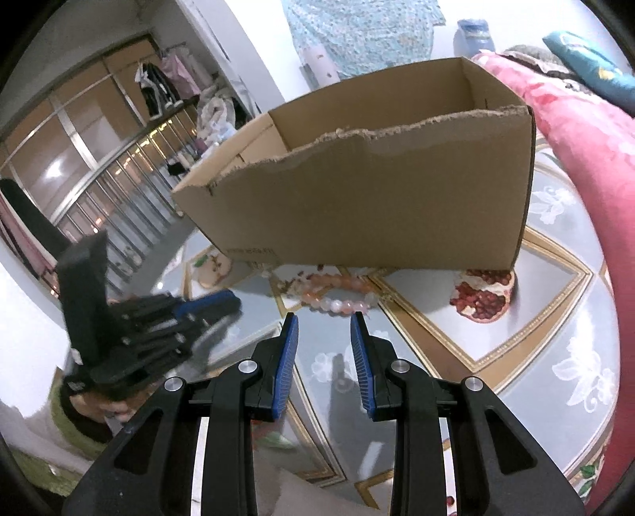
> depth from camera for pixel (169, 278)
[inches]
13.4 in, roughly.
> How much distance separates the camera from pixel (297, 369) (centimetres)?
Looks like 16.0 cm.
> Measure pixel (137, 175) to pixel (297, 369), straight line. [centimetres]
Around 259.2 cm, point to point.
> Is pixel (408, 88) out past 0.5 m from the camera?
no
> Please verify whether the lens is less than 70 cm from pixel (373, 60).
no
